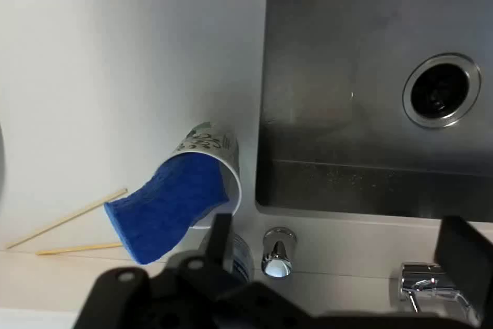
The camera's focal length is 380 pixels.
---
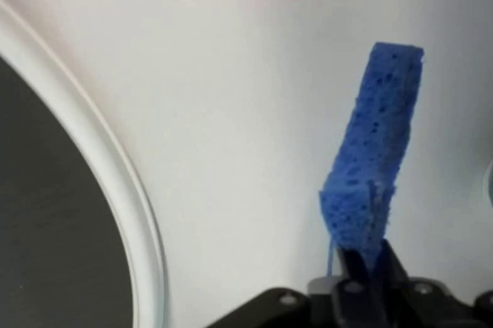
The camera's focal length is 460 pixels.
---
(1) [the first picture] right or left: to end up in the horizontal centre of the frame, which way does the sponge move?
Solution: right
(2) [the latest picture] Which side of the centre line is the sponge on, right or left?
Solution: right
